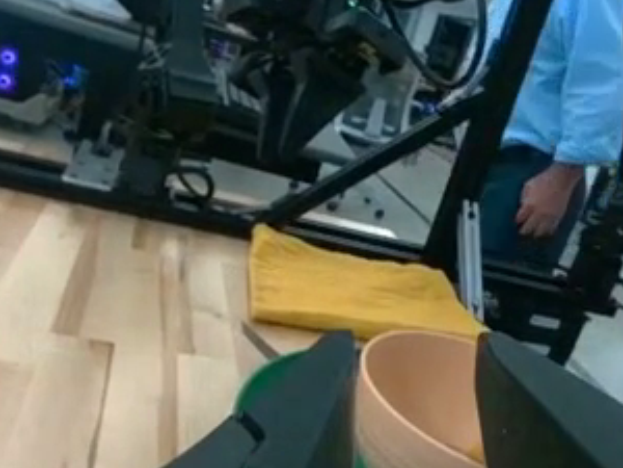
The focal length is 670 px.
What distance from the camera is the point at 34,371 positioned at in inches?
15.73

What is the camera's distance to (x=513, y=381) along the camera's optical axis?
0.275ft

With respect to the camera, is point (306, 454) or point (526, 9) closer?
point (306, 454)

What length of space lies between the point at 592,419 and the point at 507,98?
0.736 m

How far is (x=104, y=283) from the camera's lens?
1.688 ft

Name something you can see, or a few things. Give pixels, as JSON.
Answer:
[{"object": "person", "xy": [559, 48]}]

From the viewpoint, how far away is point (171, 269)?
0.571 m

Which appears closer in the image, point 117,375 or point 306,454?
point 306,454

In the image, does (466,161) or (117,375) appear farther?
(466,161)

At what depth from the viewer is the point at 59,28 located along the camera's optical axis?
3.647ft

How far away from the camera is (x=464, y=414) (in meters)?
0.419

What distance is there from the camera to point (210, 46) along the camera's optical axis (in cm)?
70.2

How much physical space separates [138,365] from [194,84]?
1.097 feet

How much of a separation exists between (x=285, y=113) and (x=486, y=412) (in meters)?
0.455

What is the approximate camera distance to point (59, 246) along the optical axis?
55.1cm

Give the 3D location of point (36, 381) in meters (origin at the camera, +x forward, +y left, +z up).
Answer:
(0.394, 0.157, -0.084)

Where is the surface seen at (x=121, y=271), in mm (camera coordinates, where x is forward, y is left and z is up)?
(544, 150, -30)

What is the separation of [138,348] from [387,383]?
0.168m
